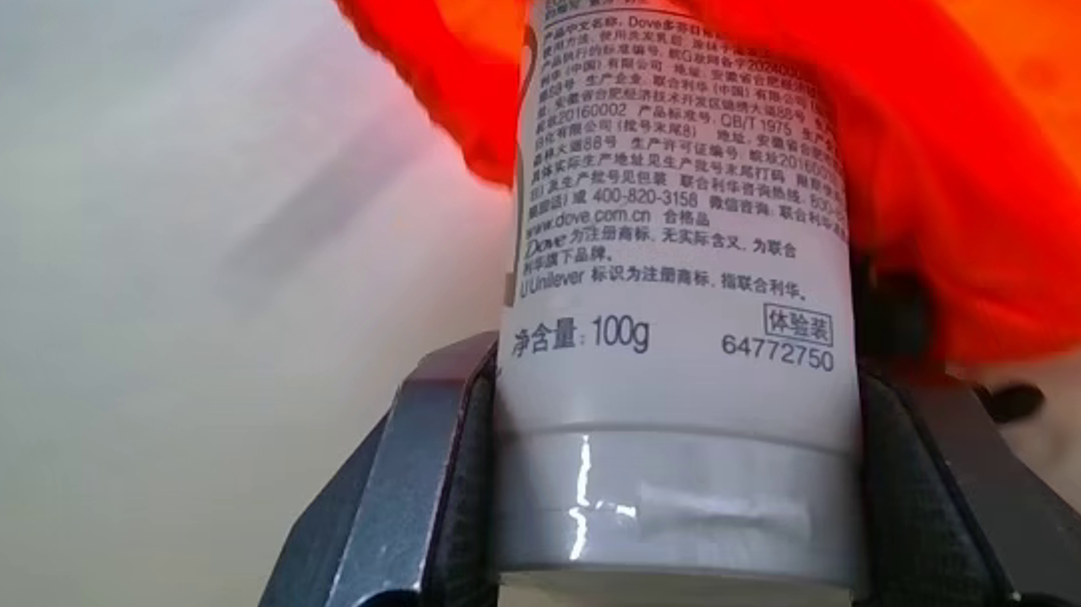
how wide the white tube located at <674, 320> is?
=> around 0.037 meters
